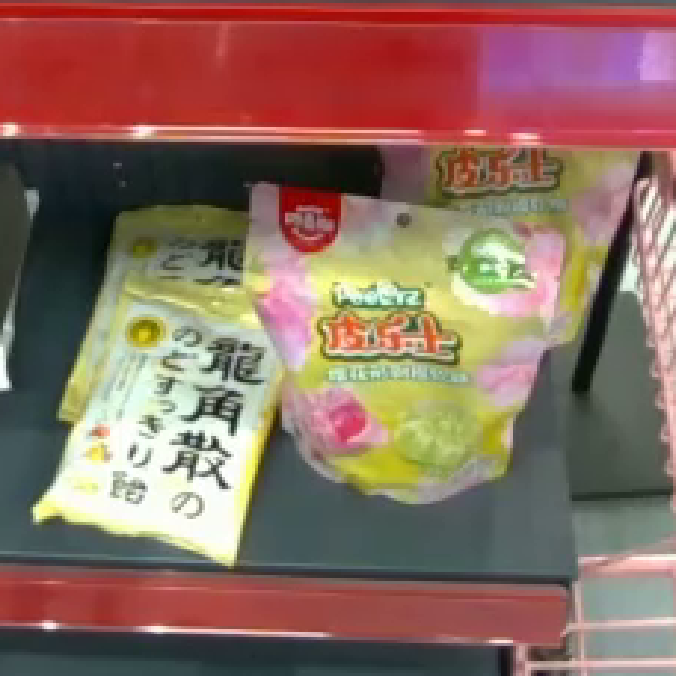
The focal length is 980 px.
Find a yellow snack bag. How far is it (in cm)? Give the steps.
Location: (161, 458)
Edges: (134, 536), (199, 286)
Size in pixels = sqrt((199 - 134)**2 + (536 - 286)**2) = 258 px
Actual size ~ 17.8 cm
Distance from the camera = focal length * actual size / size in pixels = 980 * 17.8 / 258 = 67.6 cm
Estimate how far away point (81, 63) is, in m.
0.280
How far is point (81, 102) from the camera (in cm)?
28.4
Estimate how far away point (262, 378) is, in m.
0.651
